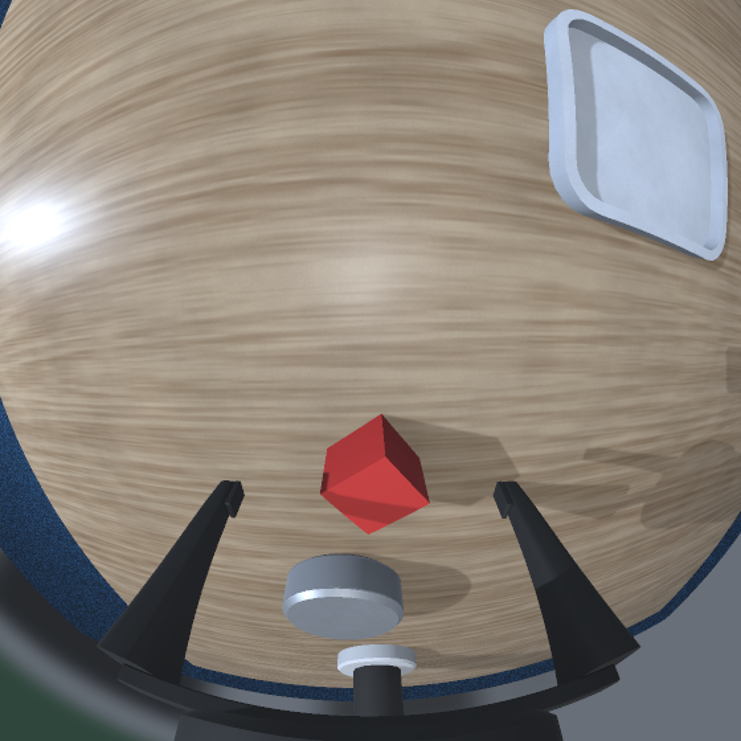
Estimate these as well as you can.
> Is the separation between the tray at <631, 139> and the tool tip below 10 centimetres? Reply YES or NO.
NO
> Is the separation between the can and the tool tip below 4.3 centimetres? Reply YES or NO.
NO
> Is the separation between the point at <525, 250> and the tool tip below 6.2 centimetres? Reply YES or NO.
NO
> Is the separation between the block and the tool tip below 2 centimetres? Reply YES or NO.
YES
